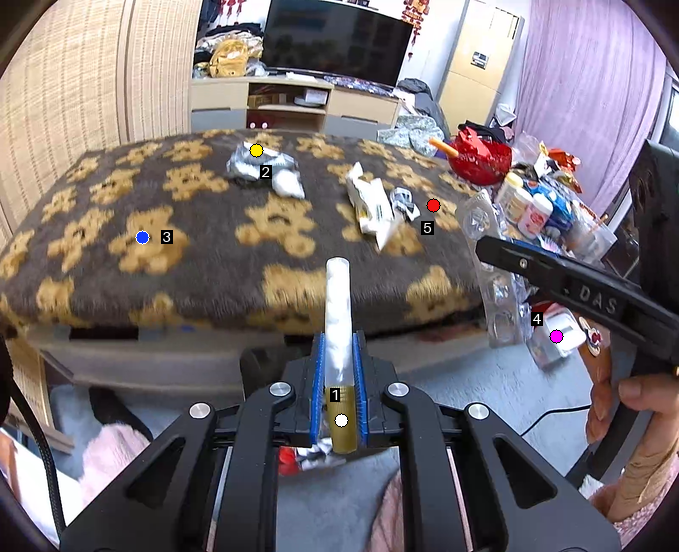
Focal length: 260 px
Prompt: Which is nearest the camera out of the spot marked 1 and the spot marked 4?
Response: The spot marked 1.

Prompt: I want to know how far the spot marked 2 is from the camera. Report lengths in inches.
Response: 14.1 inches.

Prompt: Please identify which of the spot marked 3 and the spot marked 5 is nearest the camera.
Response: The spot marked 3.

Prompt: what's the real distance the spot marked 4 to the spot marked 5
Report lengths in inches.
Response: 29.3 inches.

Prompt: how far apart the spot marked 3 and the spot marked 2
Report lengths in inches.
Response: 8.4 inches.

